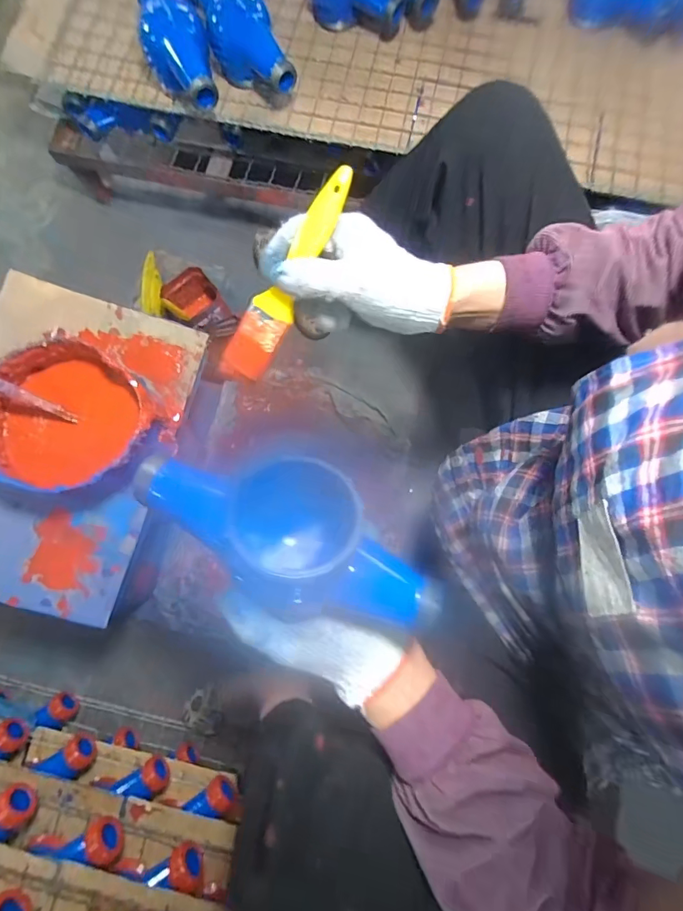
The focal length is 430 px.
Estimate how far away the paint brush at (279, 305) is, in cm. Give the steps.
Edges: (351, 168), (234, 378)
Physical size across the line of sight ≈ 18.6 cm
Apparent size = √((351 − 234)² + (378 − 168)²) = 240 px
Distance = focal length × physical size ÷ apparent size = 430 × 18.6 ÷ 240 = 33.3 cm
